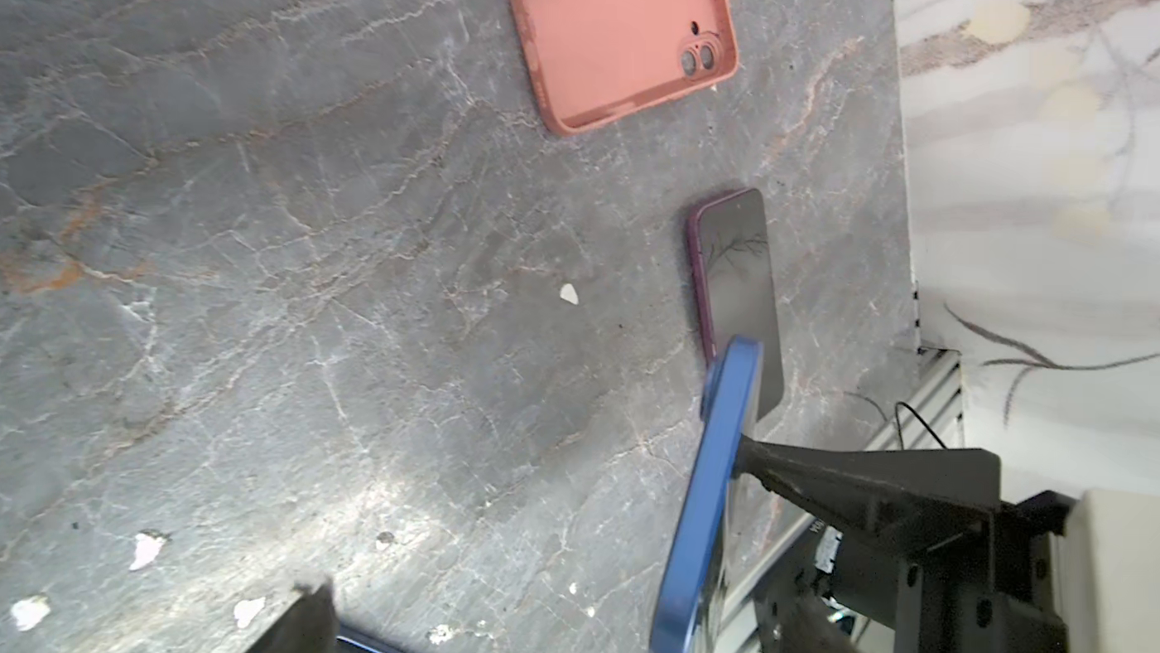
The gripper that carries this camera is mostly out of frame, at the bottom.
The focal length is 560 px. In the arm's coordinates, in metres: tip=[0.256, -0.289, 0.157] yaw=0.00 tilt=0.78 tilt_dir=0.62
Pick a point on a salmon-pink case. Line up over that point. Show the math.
Salmon-pink case: pixel (624, 15)
Where the gripper would land: (302, 436)
Gap right in the image ~ 0.160 m
Gap up in the image ~ 0.185 m
Image right, in the arm's axes = (cos(yaw), sin(yaw)) = (cos(0.00), sin(0.00)) = (1.000, 0.000)
Image up, in the arm's axes = (-sin(yaw), cos(yaw)) = (0.000, 1.000)
Move = gap right * image right + gap up * image up = 0.160 * (1.000, 0.000) + 0.185 * (0.000, 1.000) = (0.160, 0.185) m
Target = tip + move = (0.256, -0.289) + (0.160, 0.185) = (0.416, -0.104) m
Length of the move = sqrt(0.160**2 + 0.185**2) = 0.245 m
Lined up already (within 0.02 m)? 0.245 >= 0.02, so no
